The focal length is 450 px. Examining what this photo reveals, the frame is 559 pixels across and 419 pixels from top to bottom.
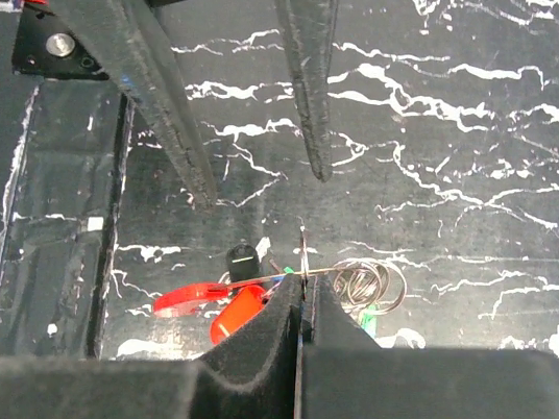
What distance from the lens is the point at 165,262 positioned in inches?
12.59

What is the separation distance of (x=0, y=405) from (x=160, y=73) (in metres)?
0.109

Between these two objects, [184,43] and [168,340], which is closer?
[168,340]

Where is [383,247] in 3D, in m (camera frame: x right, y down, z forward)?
(0.076, 0.028, 0.322)

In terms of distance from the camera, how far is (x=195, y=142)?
0.143 m

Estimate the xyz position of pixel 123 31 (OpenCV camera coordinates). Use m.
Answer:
(-0.039, -0.045, 0.120)

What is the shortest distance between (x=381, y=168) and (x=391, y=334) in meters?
0.124

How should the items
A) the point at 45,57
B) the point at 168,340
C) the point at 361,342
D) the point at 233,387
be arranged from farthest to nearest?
the point at 45,57 → the point at 168,340 → the point at 361,342 → the point at 233,387

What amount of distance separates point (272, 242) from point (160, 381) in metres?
0.291

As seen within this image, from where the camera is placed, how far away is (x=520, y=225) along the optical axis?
1.071 ft

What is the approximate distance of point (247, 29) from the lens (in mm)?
381

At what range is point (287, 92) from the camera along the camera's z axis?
14.28 inches

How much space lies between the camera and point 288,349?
8.5 centimetres

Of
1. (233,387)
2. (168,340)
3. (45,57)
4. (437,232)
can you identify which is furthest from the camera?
(45,57)

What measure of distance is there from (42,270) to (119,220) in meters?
0.059

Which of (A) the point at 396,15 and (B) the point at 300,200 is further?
(A) the point at 396,15

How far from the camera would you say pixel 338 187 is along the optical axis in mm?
337

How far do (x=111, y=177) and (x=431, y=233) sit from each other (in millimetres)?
237

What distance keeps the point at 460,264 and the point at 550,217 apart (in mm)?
85

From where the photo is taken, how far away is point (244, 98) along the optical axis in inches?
14.20

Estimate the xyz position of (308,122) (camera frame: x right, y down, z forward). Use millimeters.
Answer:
(9, -26, 138)

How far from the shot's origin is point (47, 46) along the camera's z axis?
1.213 feet

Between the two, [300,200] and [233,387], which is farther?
[300,200]
